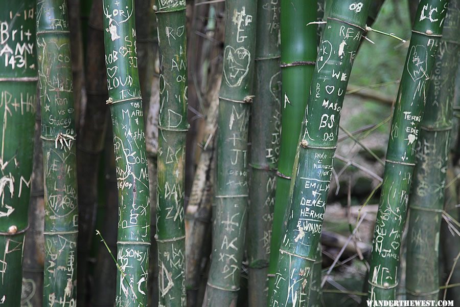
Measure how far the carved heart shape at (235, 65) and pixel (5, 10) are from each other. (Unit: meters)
About 0.65m
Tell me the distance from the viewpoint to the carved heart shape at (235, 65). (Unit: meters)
About 2.11m
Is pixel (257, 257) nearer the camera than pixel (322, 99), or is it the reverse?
Pixel (322, 99)
